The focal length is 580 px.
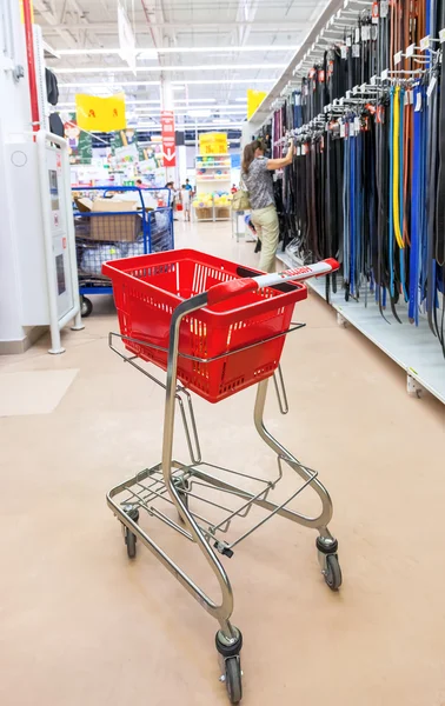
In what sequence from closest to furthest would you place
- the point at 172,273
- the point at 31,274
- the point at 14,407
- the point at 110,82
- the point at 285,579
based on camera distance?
the point at 285,579 → the point at 172,273 → the point at 14,407 → the point at 31,274 → the point at 110,82

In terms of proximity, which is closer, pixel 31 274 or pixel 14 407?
pixel 14 407

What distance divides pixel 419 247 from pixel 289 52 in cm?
1647

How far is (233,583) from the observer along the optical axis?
1869 millimetres

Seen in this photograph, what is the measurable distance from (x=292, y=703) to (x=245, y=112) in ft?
94.6

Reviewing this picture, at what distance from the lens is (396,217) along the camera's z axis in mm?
3646

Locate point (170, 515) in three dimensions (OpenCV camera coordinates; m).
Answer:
(-0.21, 0.64, 2.26)

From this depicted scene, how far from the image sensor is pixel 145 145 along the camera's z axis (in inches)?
1089

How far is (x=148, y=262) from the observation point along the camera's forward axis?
2.13 metres

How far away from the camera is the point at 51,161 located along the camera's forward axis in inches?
177

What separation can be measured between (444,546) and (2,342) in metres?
3.61

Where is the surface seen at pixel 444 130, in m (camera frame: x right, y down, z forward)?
(1.10, -1.11, 2.86)

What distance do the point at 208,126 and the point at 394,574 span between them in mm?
30446

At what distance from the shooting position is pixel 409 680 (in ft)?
4.87

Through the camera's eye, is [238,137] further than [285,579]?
Yes

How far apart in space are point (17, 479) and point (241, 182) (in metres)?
5.61

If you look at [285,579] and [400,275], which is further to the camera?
[400,275]

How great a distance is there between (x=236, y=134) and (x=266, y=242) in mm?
26048

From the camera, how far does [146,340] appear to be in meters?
1.81

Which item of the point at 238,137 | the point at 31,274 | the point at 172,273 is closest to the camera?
the point at 172,273

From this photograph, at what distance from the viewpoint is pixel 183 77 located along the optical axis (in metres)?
21.0

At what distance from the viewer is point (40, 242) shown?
4430mm

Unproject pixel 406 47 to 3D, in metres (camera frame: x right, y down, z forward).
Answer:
(1.07, -1.77, 3.33)
